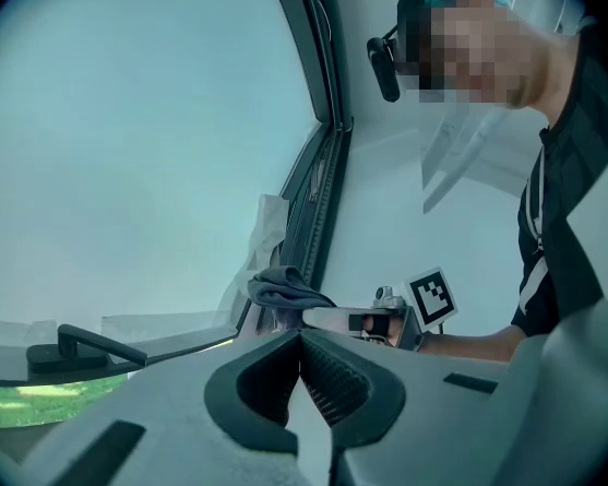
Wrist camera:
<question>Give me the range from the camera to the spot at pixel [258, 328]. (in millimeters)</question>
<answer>Approx. 457 mm.</answer>
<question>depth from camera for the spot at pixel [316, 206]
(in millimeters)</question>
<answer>Approx. 466 mm.</answer>
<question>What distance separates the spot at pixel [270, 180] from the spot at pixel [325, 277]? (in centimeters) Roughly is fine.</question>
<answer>Approx. 31 cm.</answer>
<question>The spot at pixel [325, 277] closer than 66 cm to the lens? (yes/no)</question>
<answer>Yes.</answer>
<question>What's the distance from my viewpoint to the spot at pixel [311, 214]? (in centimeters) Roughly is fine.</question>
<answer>Approx. 47 cm.</answer>
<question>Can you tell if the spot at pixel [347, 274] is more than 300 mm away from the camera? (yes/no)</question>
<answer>Yes.</answer>
